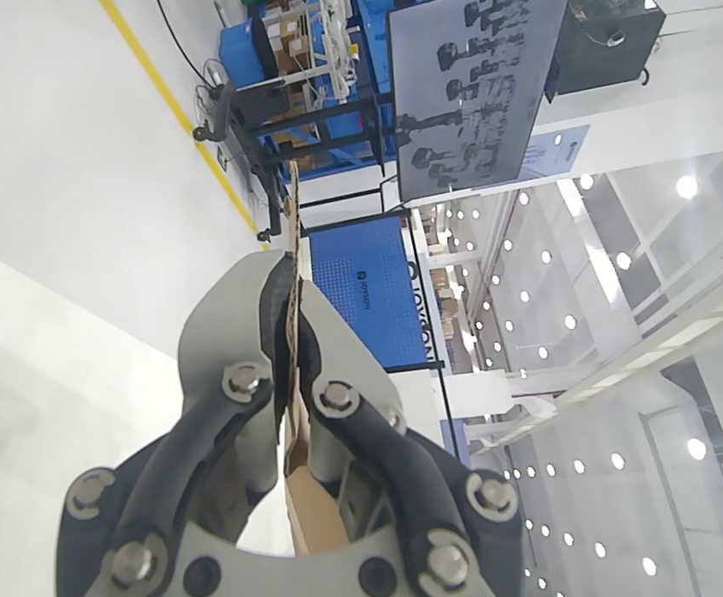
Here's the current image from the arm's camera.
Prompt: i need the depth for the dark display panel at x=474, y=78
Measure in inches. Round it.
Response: 90 inches.

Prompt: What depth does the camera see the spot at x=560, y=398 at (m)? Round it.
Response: The depth is 5.79 meters.

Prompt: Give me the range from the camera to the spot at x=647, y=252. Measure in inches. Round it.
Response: 178 inches or so.

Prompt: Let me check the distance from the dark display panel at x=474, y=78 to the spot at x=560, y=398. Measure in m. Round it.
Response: They're about 4.73 meters apart.

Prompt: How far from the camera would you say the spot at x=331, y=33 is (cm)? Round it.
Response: Around 239 centimeters.

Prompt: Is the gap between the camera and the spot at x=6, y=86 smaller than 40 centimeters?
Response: No.

